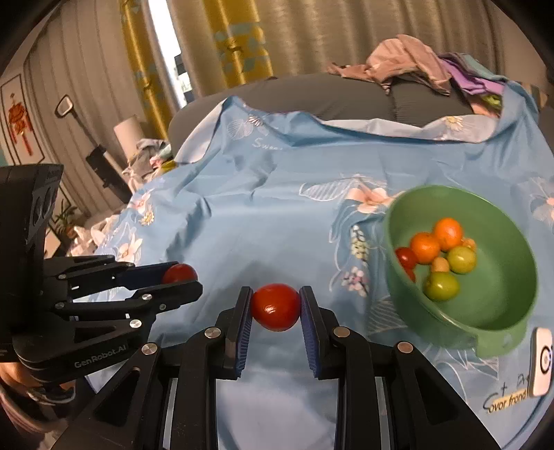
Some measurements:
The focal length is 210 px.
From this vantage point, how far off is pixel 284,346?
[1] 2.2 centimeters
[2] 9.6 centimeters
[3] 19.8 centimeters
[4] 4.6 centimeters
3
How much distance lies between pixel 215,139 and pixel 424,174, point to point?
[1] 91.0 centimeters
[2] 59.6 centimeters
2
Does the gap between the lens and pixel 182,136 exceed 30 centimeters?
[1] Yes
[2] No
1
